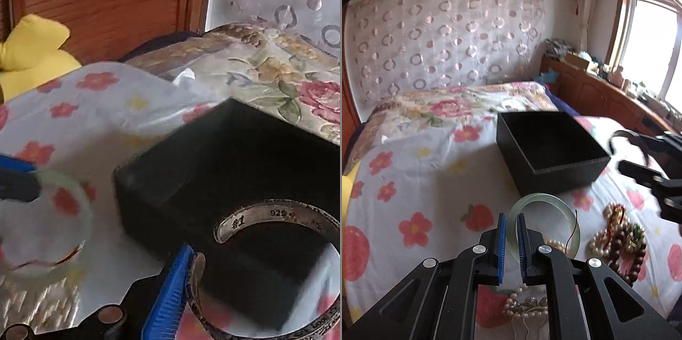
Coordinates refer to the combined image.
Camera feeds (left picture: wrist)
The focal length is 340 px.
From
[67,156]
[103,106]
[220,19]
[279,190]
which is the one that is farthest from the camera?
[220,19]

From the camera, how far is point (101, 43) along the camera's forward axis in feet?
3.389

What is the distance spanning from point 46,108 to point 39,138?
5.9 centimetres

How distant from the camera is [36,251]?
22.6 centimetres

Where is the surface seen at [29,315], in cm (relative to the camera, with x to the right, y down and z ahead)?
(-9.6, 8.9, 18.7)

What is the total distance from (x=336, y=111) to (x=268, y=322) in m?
0.881

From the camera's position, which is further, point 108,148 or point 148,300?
point 108,148

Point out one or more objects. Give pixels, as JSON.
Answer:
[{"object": "bangle", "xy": [78, 192]}]

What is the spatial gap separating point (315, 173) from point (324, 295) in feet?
0.300

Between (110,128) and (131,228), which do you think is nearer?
(131,228)

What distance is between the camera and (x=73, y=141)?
0.323m

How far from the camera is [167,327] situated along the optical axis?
87 millimetres

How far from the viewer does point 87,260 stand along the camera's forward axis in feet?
0.726

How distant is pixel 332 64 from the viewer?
1135 mm

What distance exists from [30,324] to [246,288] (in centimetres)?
13.7

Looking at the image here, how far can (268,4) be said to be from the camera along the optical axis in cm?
188.5

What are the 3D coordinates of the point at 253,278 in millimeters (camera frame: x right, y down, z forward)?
(37, 52, 149)

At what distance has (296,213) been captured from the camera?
0.122 metres
